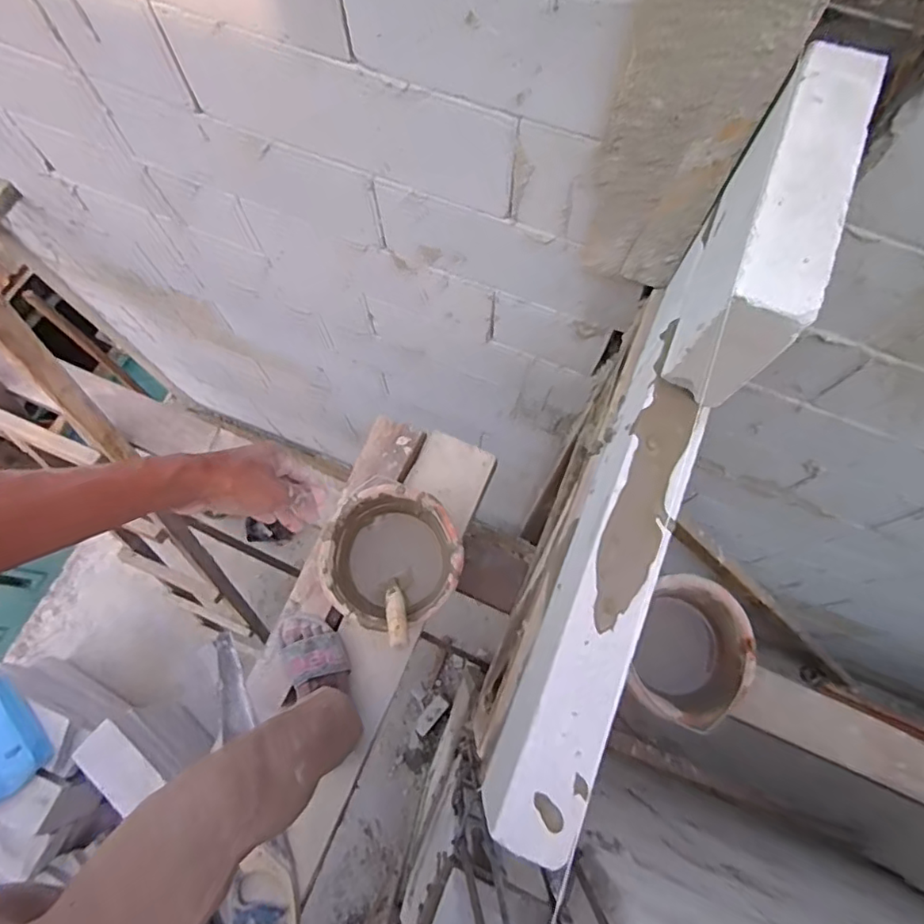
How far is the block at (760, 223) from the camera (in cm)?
61.9
